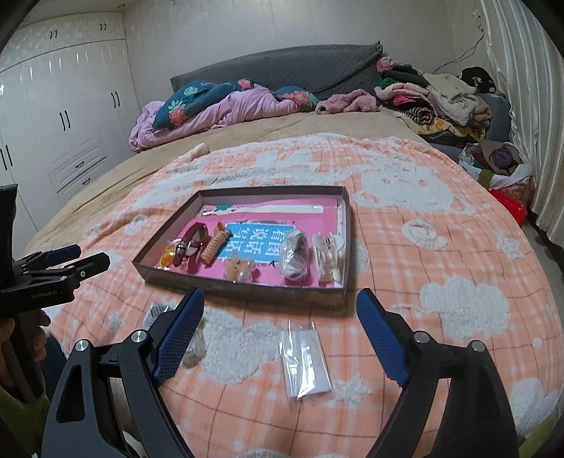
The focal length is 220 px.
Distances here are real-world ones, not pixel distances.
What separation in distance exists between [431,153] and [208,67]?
2.301m

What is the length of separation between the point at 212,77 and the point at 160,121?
920 mm

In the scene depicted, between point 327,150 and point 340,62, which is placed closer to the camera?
point 327,150

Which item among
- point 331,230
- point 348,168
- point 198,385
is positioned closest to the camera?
point 198,385

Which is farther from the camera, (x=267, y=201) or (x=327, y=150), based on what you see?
(x=327, y=150)

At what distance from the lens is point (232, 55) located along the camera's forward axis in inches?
70.08

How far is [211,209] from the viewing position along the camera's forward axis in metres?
0.450

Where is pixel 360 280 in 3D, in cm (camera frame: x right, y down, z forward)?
(9.5, 6.2, 25.4)

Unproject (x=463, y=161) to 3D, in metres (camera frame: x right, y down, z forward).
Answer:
(1.205, -0.452, 1.070)

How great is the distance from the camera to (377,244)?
0.296 meters

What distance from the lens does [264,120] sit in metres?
1.336

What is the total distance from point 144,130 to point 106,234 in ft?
4.468

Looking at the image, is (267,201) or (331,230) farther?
(267,201)

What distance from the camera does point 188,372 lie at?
0.191 meters

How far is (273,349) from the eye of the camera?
0.686 ft

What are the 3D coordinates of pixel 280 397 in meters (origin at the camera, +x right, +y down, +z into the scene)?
(-0.001, 0.157, 0.165)

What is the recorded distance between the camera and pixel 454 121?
110.2cm

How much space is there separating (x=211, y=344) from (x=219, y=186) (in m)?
0.407

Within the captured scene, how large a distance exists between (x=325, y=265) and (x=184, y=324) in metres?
0.190

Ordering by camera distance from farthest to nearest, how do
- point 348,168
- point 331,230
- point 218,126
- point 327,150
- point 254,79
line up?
point 254,79 → point 218,126 → point 327,150 → point 348,168 → point 331,230

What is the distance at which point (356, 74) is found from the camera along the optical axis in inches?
61.77

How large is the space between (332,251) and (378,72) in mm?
2032

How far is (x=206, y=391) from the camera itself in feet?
0.570
